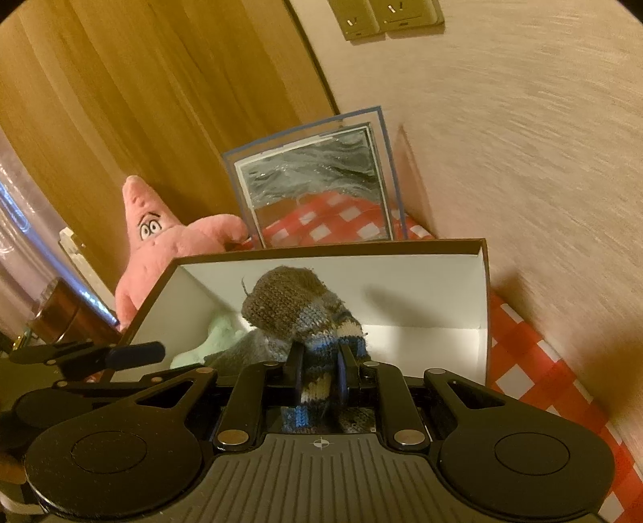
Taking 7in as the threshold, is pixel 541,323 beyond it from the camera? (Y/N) Y
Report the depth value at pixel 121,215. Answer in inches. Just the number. 16.6
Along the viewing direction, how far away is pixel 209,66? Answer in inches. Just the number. 13.4
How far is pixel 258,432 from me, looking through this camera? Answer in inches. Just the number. 2.5
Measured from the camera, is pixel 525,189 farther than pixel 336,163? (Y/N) N
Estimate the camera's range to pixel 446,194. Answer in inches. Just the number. 11.7
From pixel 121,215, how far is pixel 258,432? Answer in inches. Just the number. 19.8
